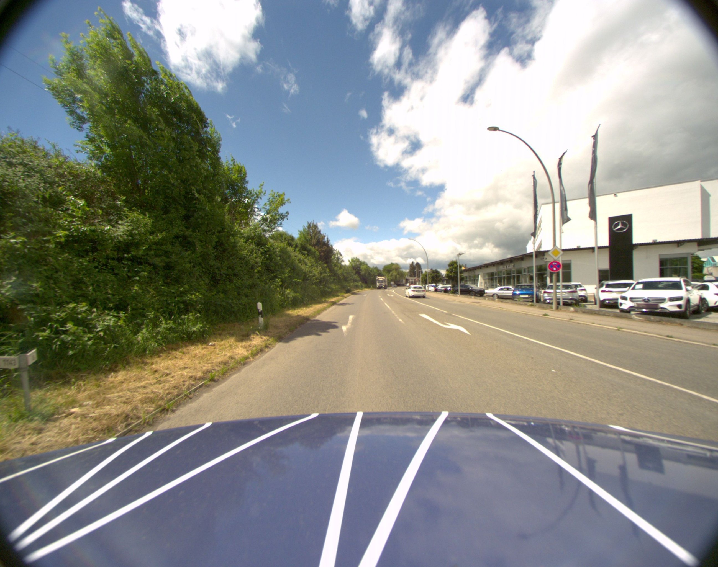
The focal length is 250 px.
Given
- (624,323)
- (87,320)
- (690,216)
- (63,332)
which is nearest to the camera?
(63,332)

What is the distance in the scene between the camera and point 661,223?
82.9ft

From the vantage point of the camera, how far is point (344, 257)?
4650 cm

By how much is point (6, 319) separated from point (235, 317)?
5244 millimetres

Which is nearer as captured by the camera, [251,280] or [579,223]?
[251,280]

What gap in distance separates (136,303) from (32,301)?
2283 millimetres

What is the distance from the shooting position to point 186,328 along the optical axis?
21.9 ft

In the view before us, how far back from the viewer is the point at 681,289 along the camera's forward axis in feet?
33.6

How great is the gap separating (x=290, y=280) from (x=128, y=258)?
11.7 m

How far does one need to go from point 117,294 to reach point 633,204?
40846 mm

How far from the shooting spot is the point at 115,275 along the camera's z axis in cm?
641

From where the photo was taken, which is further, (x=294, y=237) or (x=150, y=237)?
(x=294, y=237)

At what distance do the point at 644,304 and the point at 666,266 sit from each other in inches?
1170

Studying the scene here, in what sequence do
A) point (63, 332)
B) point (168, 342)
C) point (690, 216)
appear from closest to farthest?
point (63, 332), point (168, 342), point (690, 216)

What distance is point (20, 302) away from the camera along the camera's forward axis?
4.03 m

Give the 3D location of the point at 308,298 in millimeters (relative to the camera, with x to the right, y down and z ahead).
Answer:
(-3944, 890, 18986)

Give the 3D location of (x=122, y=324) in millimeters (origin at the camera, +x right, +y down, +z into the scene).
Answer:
(-4701, 759, 4978)

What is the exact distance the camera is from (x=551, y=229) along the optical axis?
2994 centimetres

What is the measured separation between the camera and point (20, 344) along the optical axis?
3.93 metres

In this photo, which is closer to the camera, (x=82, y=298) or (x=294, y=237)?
(x=82, y=298)

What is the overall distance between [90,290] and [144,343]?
159 centimetres

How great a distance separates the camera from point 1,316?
3.86 metres

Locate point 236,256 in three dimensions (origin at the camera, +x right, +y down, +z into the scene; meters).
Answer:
(-5.70, -1.36, 11.54)
